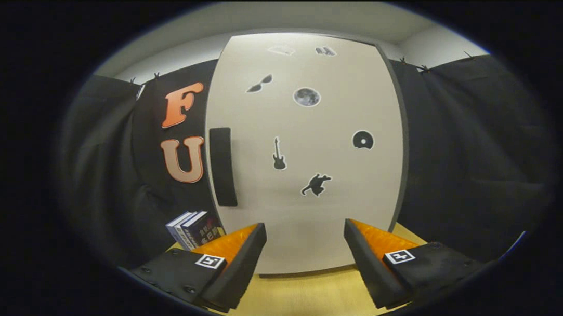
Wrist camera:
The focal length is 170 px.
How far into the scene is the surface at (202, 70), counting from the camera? 93.3 cm
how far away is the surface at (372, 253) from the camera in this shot 7.6 cm
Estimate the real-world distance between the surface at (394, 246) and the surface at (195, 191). 107.4 cm
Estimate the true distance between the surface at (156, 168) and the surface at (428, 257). 129.3 cm
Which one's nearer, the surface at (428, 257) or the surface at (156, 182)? The surface at (428, 257)
